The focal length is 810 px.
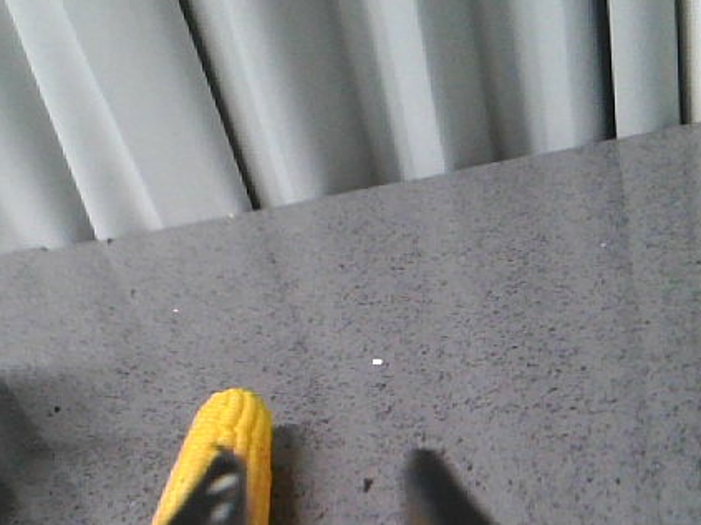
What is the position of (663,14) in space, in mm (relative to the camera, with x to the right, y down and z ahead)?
(229, -182, 614)

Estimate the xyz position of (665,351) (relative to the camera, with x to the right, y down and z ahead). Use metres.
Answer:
(0.158, 0.045, 0.415)

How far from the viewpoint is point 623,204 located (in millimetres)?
556

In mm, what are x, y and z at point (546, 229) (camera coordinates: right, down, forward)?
(131, -22, 552)

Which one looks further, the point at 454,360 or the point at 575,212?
the point at 575,212

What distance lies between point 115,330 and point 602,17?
43.1 centimetres

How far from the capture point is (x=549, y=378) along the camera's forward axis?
0.419 metres

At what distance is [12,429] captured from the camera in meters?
0.496

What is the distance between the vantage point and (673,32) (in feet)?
2.044

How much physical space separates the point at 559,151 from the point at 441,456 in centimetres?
34.6

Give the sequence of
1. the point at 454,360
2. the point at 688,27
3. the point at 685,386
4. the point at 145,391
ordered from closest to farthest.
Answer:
the point at 685,386, the point at 454,360, the point at 145,391, the point at 688,27

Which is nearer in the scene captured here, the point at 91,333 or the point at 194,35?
the point at 91,333

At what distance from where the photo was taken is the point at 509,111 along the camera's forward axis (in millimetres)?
678

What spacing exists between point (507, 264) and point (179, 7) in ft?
1.096

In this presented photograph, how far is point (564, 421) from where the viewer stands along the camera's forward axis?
15.31 inches

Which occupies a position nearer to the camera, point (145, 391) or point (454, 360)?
point (454, 360)

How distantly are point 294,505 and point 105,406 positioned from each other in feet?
0.560

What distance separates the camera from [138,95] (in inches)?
25.74

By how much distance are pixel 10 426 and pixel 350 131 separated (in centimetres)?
36.1

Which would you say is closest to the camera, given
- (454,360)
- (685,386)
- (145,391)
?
(685,386)

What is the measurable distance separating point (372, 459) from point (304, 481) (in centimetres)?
3.5

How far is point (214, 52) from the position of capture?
657 millimetres

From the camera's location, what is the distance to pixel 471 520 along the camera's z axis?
0.301 ft
